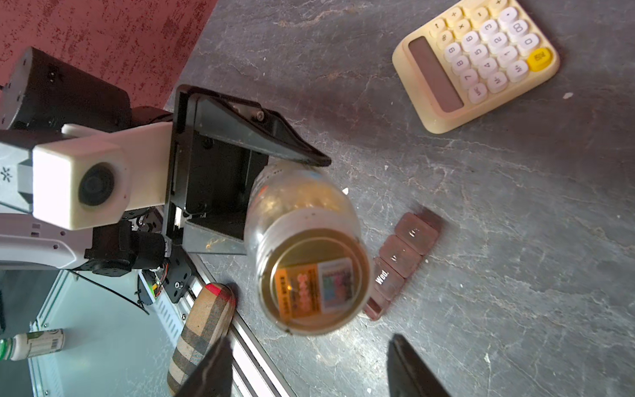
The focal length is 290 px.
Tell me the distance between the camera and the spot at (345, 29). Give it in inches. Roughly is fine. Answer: 17
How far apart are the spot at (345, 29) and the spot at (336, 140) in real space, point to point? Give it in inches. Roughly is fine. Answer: 7
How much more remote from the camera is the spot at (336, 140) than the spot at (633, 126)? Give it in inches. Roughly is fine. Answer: 6
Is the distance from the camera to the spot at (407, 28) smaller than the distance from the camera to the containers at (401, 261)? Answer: No
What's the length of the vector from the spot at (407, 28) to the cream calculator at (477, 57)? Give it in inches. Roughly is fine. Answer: 4
